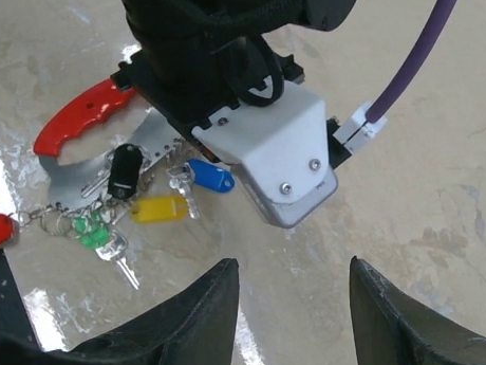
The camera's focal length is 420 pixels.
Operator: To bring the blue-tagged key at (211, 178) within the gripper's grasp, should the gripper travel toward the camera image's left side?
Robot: yes
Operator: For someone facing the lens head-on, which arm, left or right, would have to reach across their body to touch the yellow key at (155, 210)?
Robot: left
